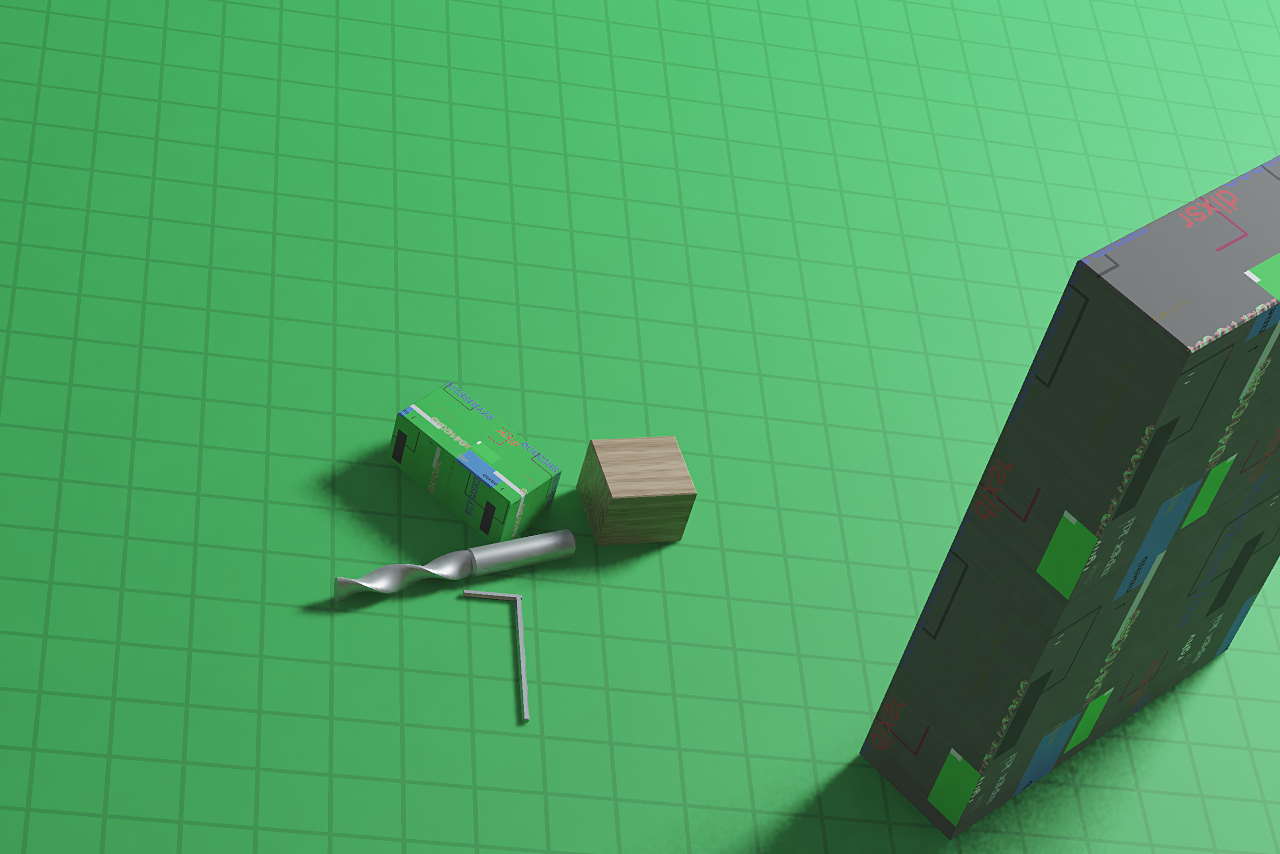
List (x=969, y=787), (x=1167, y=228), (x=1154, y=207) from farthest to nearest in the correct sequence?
(x=1154, y=207), (x=969, y=787), (x=1167, y=228)

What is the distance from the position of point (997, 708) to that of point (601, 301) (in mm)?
334

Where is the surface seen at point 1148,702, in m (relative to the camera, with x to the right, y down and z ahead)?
(0.223, 0.121, 1.268)

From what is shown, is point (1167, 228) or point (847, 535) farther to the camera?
point (847, 535)

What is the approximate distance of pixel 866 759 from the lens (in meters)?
1.209

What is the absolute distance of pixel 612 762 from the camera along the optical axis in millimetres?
1178

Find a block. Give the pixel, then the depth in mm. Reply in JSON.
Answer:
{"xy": [635, 490], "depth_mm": 1247}

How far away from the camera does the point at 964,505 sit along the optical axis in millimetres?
1334

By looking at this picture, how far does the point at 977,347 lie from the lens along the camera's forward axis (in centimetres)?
141.5

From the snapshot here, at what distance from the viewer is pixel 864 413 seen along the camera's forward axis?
136.3cm

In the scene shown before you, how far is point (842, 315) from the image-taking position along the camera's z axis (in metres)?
1.409

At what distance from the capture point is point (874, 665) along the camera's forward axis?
125.0 cm

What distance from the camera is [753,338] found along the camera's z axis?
4.536ft

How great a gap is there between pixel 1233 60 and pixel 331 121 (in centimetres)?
54.0

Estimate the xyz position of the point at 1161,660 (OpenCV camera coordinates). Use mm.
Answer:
(223, 100, 1237)

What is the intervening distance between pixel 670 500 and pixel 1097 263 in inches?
11.44

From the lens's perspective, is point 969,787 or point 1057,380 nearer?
point 1057,380

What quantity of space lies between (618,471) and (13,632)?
0.878 ft
